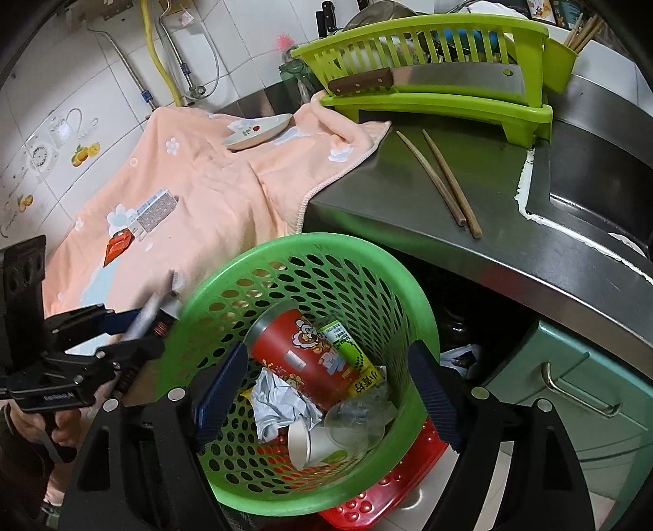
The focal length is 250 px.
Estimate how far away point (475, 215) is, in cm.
17.6
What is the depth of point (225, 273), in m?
0.280
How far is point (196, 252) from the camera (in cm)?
26.9
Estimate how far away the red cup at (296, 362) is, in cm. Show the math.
Physical span ≈ 6.3 cm
Edges: (280, 377), (323, 337)
Span in pixels = sqrt((323 - 280)^2 + (377 - 337)^2) = 59 px
Depth = focal length * physical span / span in pixels = 250 * 6.3 / 59 = 26.7 cm
